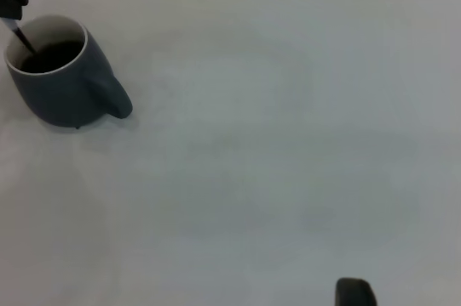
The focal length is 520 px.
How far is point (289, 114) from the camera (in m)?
0.577
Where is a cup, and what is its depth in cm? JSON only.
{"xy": [69, 96], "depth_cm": 52.1}
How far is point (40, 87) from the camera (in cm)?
50.1
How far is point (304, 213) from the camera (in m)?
0.518
